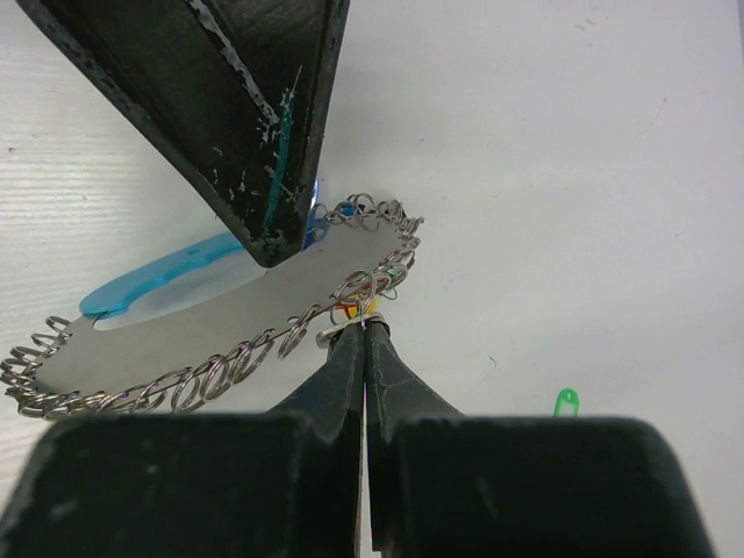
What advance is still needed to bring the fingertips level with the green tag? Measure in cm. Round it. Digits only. 7
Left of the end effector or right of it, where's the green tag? right
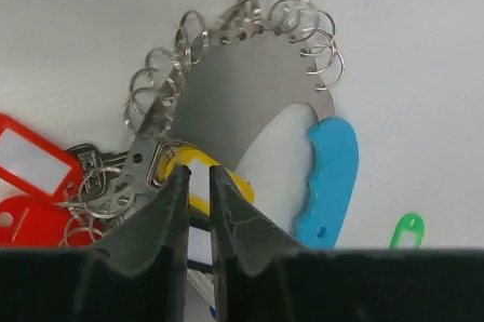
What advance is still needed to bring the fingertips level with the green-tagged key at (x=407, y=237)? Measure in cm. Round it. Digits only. 3
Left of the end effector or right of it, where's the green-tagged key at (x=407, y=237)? right
